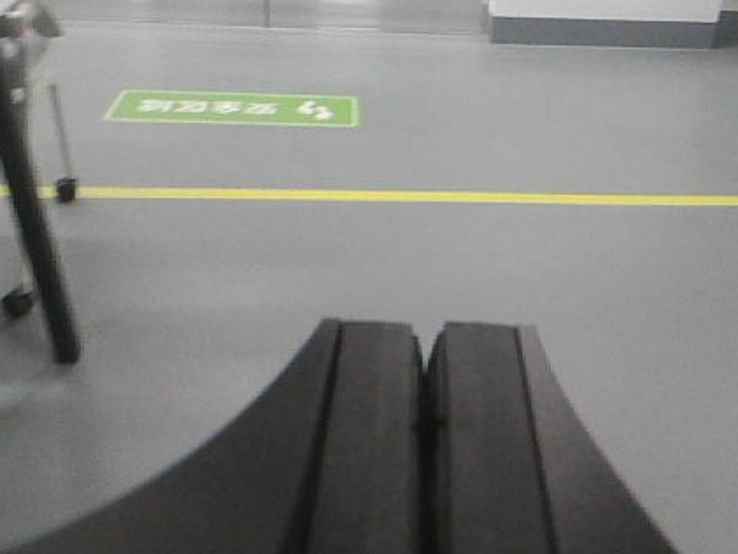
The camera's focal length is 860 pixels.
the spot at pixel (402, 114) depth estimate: 2.82 metres
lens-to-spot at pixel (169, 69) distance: 3.18 metres
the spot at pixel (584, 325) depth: 1.77 metres
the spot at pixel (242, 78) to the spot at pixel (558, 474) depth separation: 3.01 metres
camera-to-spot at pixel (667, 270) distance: 1.97 metres
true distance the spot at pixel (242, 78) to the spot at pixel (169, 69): 0.30 metres
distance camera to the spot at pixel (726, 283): 1.93 metres
